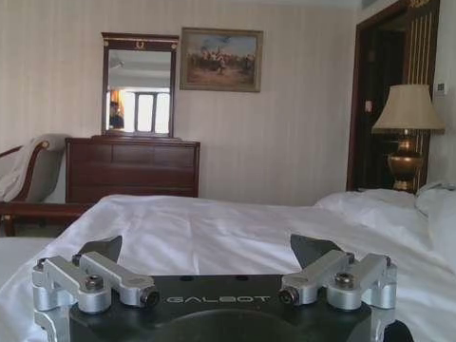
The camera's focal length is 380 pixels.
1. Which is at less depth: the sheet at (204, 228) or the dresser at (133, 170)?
sheet
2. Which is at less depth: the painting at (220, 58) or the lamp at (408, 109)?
lamp
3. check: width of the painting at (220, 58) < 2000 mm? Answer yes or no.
Yes
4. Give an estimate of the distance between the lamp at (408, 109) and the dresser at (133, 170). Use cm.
210.9
